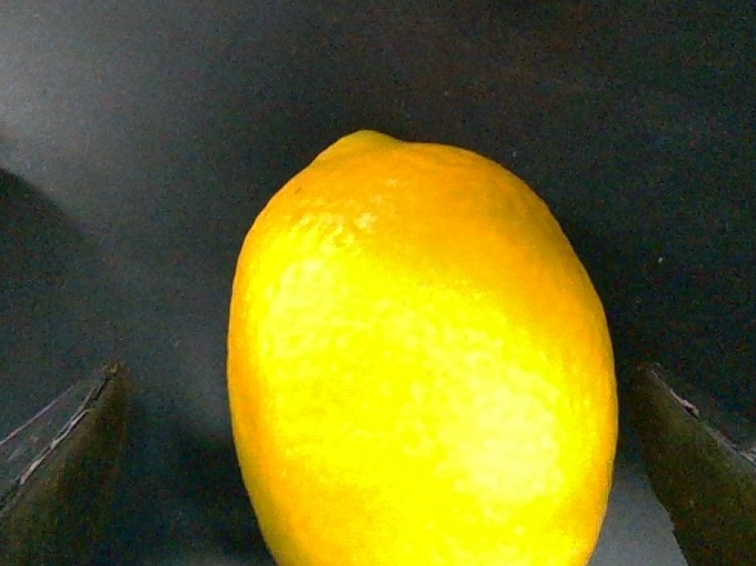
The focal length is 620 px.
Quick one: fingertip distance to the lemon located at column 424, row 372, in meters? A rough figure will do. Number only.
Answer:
0.02
